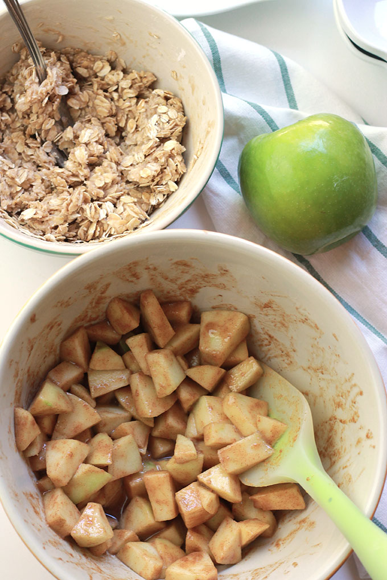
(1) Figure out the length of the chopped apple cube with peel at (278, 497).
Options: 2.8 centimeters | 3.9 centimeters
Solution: 2.8 centimeters
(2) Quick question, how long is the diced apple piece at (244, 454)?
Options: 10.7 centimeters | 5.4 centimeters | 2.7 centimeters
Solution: 2.7 centimeters
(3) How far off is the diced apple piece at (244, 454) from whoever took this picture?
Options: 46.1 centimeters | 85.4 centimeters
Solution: 46.1 centimeters
